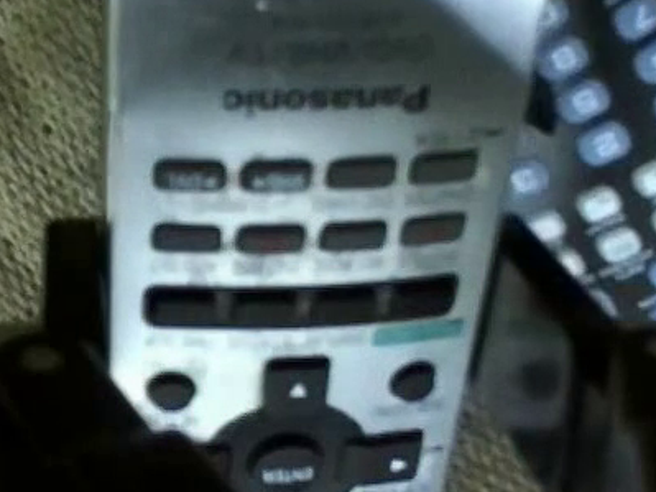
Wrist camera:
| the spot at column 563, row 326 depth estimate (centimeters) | 14 |
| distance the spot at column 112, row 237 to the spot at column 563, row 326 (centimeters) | 5 |
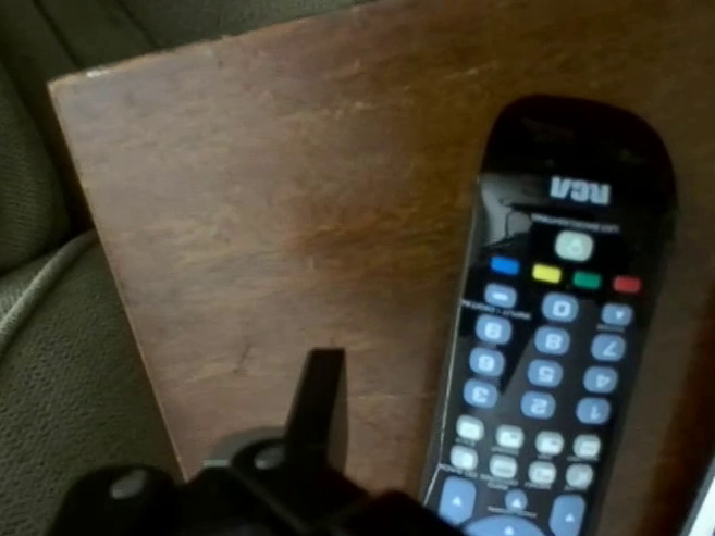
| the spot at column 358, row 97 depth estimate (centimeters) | 21 |
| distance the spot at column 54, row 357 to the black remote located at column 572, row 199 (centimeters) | 27 |
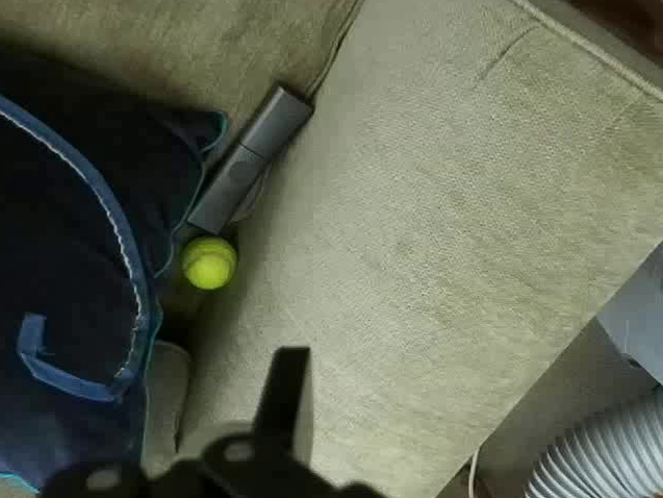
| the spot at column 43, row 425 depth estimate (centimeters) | 64 |
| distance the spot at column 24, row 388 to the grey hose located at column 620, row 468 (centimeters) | 76 |
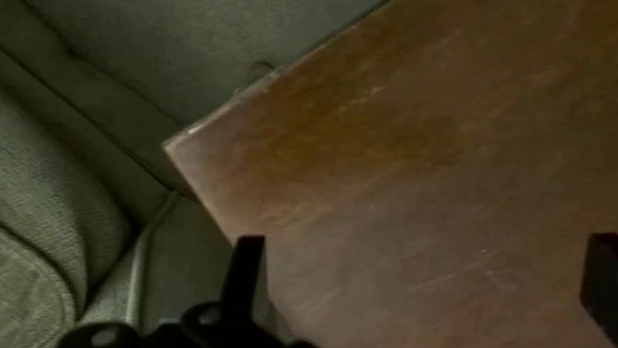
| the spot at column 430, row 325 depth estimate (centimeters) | 25 |
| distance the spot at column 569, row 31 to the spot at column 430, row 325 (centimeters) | 13 |
